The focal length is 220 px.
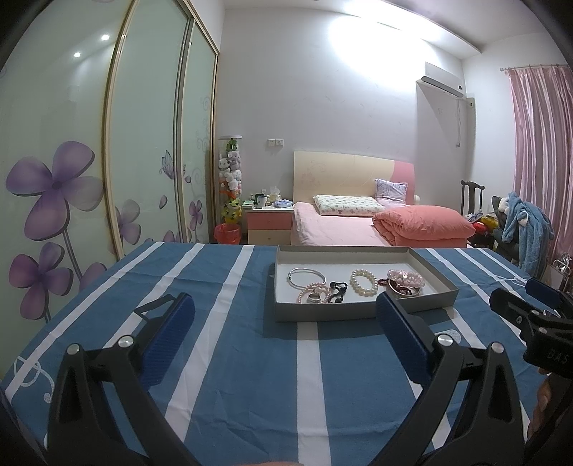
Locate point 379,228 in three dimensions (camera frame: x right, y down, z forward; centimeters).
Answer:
(73.6, -4.5, 162.9)

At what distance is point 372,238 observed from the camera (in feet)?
4.936

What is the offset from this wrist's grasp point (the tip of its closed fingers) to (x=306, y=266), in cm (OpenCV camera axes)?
(4.3, 3.3, 32.6)

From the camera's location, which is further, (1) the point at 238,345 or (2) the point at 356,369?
(1) the point at 238,345

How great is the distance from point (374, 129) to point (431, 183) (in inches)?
41.88

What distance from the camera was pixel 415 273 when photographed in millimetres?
402

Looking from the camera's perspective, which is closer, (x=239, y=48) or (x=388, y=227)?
(x=388, y=227)

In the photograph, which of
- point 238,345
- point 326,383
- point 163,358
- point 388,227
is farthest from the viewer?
point 388,227

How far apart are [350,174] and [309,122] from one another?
2.384 ft

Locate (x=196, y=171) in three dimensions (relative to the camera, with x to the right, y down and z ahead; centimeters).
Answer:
(-80.1, -56.2, 180.5)

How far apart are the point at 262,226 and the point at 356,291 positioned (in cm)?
182.9

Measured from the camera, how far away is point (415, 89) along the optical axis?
2009 mm

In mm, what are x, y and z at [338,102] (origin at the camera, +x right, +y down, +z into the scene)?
(587, -1470, 2099)

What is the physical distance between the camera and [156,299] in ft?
1.033

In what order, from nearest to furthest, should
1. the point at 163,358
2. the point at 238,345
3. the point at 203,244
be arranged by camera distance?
the point at 163,358
the point at 238,345
the point at 203,244

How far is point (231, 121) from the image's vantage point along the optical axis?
83.83 inches

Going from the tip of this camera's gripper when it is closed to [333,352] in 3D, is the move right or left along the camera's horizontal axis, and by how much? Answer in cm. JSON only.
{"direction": "right", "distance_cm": 5.9}

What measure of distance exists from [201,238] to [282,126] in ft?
4.697

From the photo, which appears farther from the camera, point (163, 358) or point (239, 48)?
point (239, 48)

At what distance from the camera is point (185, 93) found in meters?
1.328

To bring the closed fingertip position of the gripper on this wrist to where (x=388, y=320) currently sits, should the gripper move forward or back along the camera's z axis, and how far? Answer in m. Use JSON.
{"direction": "back", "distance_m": 0.039}

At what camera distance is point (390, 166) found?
7.453 feet

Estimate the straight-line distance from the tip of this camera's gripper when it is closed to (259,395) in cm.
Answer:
14.4

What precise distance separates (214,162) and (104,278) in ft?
6.926

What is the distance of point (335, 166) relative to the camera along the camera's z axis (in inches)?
89.38

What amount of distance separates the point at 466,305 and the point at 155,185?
151.0cm

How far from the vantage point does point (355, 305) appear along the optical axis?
0.936ft
